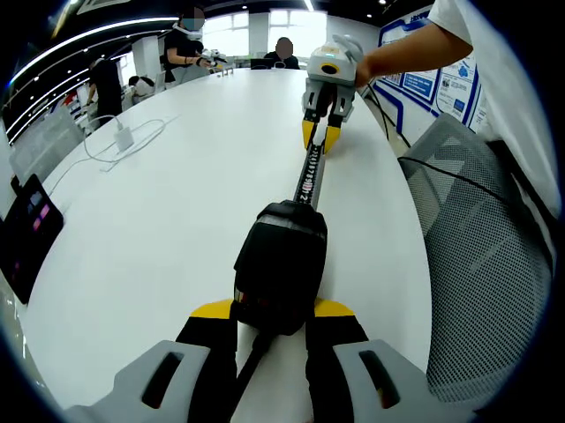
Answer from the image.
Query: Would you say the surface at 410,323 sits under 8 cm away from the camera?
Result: no
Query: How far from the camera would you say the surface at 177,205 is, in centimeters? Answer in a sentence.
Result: The camera is separated from the surface at 177,205 by 21.2 cm.
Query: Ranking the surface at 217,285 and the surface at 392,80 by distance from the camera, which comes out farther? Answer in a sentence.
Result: Out of the surface at 217,285 and the surface at 392,80, the one further from the camera is the surface at 392,80.
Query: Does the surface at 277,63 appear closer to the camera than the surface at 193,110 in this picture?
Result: no
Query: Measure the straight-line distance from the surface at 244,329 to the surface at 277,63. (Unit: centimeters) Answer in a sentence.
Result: The 3D distance between the surface at 244,329 and the surface at 277,63 comes to 185.4 cm.
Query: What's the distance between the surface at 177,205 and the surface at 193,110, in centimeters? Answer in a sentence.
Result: From the surface at 177,205 to the surface at 193,110 it is 41.0 cm.
